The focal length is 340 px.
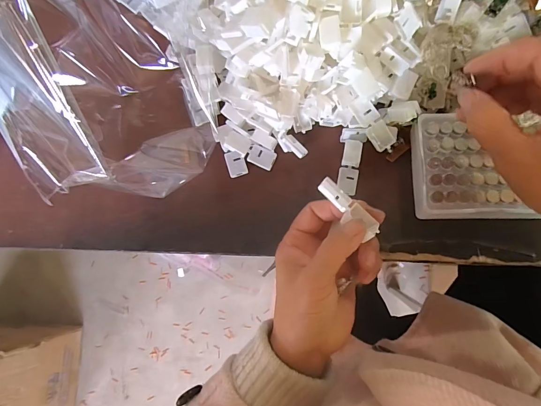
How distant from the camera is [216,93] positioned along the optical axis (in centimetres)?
35.5

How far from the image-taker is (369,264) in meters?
0.26

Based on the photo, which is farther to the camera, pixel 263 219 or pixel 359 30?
pixel 263 219

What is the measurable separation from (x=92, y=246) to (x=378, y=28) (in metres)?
0.35

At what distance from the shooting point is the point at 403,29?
287 mm

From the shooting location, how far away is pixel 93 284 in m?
1.10

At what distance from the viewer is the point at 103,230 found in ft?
1.18

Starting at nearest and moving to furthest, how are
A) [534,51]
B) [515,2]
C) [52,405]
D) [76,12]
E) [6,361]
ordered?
[534,51]
[515,2]
[76,12]
[6,361]
[52,405]

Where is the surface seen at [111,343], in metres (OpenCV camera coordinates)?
(-0.496, 0.439, 1.052)

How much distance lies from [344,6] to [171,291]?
97.7 centimetres

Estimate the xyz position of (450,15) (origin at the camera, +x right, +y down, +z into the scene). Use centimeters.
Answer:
(14.9, -15.4, 27.9)

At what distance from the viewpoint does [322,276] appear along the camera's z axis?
0.24 m

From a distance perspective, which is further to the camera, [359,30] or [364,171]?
[364,171]

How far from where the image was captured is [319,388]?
10.28 inches

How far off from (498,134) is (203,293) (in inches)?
38.39

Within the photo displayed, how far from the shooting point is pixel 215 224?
35.2 centimetres

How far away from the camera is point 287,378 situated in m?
0.26

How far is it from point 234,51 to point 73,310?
3.849 feet

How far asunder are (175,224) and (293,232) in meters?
0.14

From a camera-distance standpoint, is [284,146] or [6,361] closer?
[284,146]

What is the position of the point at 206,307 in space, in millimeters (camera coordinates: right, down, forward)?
(-199, 326, 1051)

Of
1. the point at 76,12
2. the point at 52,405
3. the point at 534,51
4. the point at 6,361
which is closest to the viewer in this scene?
the point at 534,51

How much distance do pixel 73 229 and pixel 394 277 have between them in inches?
35.51
